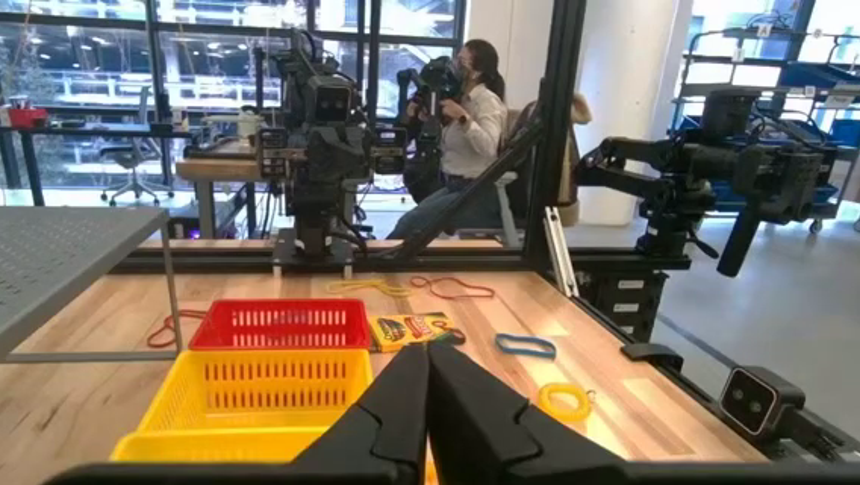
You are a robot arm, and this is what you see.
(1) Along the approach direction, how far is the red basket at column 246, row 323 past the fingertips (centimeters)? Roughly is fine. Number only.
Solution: 37
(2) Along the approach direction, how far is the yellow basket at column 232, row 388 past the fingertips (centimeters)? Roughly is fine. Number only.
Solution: 26
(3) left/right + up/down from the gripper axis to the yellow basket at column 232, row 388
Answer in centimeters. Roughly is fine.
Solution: 14 to the left; 17 down
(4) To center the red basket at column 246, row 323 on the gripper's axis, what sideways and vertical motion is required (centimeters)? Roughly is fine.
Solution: 16 to the left; 16 down
